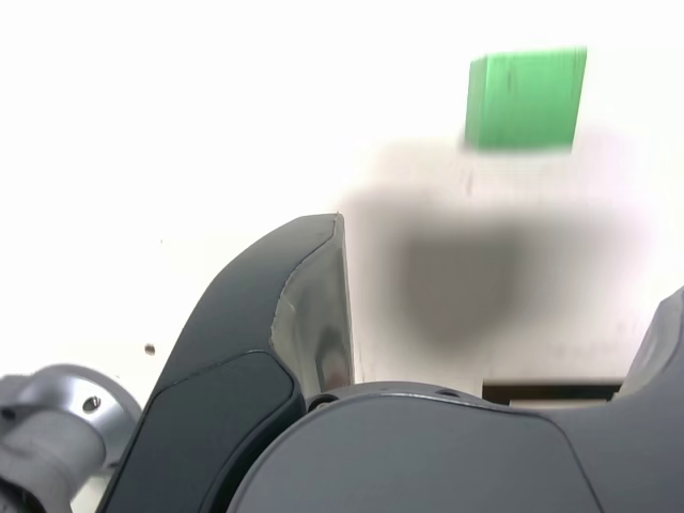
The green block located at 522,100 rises 0.040 m from the table.
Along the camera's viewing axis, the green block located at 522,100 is 0.175 m out.
